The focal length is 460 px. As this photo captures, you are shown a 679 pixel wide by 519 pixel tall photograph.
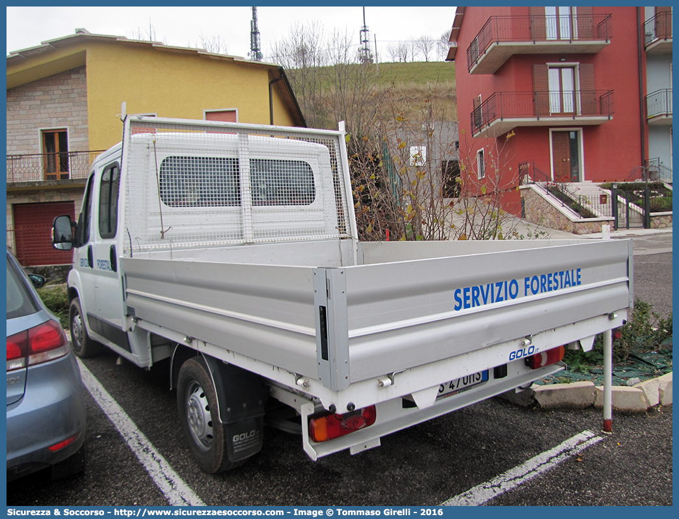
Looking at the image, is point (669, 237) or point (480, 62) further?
point (480, 62)

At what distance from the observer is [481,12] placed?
82.0 feet

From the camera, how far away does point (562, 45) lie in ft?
75.6

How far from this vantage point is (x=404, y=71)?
5662 cm

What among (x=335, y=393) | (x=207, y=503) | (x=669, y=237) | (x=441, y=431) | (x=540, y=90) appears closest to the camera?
(x=335, y=393)

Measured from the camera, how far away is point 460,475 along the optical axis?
3.00 metres

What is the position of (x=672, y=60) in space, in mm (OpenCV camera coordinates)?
(17738, -10629, 24344)

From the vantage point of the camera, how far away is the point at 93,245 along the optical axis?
4.70m

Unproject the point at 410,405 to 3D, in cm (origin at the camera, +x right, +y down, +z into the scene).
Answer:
(39, 80, 251)

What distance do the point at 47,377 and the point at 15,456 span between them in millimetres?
423

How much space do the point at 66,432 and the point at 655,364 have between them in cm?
505

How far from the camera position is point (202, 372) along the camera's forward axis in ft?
9.50

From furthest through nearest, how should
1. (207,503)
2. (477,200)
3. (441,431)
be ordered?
1. (477,200)
2. (441,431)
3. (207,503)

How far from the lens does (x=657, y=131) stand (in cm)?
2491

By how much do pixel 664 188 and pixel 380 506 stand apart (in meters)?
25.9

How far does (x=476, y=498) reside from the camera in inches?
108

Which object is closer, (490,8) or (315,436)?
(315,436)

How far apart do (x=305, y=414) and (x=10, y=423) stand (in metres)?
1.60

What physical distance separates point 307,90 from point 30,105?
1282cm

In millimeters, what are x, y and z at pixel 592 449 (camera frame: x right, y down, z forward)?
(1812, 1364, 3273)

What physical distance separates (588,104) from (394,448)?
84.9ft

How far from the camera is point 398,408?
2.48m

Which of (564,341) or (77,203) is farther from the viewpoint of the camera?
(77,203)
